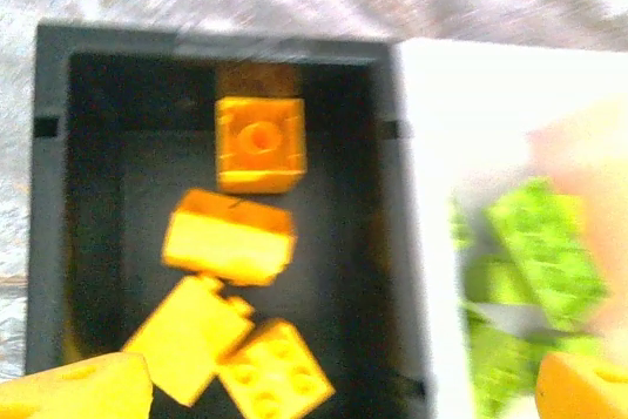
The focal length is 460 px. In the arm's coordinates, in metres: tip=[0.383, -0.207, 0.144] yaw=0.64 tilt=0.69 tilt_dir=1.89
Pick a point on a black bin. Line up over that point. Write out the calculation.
Black bin: pixel (208, 39)
Spot straight below the gripper: (284, 342)
Offset right in the picture ≈ -0.033 m
Offset up in the picture ≈ 0.101 m
Picture right, in the arm's axes = (cos(yaw), sin(yaw)) = (cos(0.64), sin(0.64)) = (0.802, 0.597)
Picture up, in the arm's axes = (-sin(yaw), cos(yaw)) = (-0.597, 0.802)
Move = offset right × picture right + offset up × picture up = -0.033 × (0.802, 0.597) + 0.101 × (-0.597, 0.802) = (-0.087, 0.061) m
Goal = tip + move = (0.383, -0.207) + (-0.087, 0.061) = (0.296, -0.146) m
Distance to move = √((-0.087)² + 0.061²) = 0.106 m
Lined up before the move (within 0.02 m)? 0.106 ≥ 0.02, so no
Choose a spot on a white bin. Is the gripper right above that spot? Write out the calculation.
White bin: pixel (448, 123)
Spot straight below the gripper: (284, 342)
Offset right in the picture ≈ 0.087 m
Offset up in the picture ≈ 0.107 m
Picture right, in the arm's axes = (cos(yaw), sin(yaw)) = (cos(0.64), sin(0.64)) = (0.802, 0.597)
Picture up, in the arm's axes = (-sin(yaw), cos(yaw)) = (-0.597, 0.802)
Move = offset right × picture right + offset up × picture up = 0.087 × (0.802, 0.597) + 0.107 × (-0.597, 0.802) = (0.006, 0.138) m
Goal = tip + move = (0.383, -0.207) + (0.006, 0.138) = (0.389, -0.069) m
Distance to move = √(0.006² + 0.138²) = 0.138 m
Lined up (within 0.02 m)? 0.138 ≥ 0.02, so no
